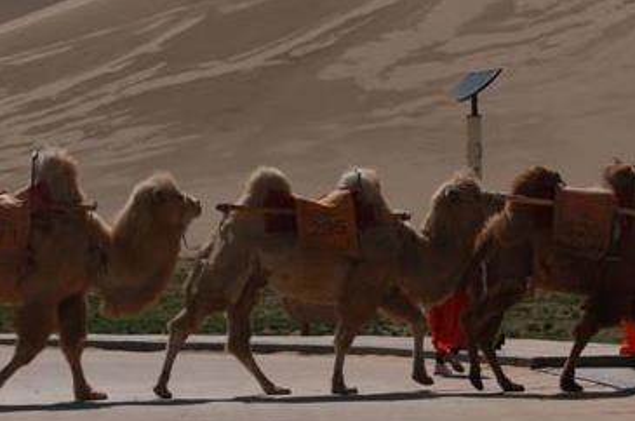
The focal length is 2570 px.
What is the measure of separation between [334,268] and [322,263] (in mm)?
117

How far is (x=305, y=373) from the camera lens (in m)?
24.3

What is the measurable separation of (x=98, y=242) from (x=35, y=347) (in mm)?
999

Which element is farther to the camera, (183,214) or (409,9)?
(409,9)

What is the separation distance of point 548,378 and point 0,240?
18.0 feet

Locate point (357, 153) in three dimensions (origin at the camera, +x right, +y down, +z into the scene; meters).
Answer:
(1.06, -1.50, 68.11)

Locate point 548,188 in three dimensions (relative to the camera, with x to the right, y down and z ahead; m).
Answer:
(1.88, -0.18, 20.78)

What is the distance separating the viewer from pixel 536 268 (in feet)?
67.7

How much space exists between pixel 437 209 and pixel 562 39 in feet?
171

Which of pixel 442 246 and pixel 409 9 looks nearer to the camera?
pixel 442 246

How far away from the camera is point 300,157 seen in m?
68.9

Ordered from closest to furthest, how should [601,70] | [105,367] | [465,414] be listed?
[465,414] < [105,367] < [601,70]

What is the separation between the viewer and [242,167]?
69.0 m

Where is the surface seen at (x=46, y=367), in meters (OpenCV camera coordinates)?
(-2.70, 1.56, 25.66)

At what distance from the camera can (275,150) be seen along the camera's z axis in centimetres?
7005

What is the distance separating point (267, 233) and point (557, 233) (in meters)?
2.36

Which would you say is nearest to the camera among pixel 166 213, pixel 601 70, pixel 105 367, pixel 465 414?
pixel 465 414

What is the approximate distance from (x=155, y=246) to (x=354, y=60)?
183ft

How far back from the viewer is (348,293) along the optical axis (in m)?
21.0

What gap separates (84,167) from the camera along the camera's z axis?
2834 inches

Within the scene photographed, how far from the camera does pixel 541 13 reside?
75649mm

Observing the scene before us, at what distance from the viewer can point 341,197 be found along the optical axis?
2102 centimetres

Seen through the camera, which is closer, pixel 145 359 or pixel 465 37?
pixel 145 359
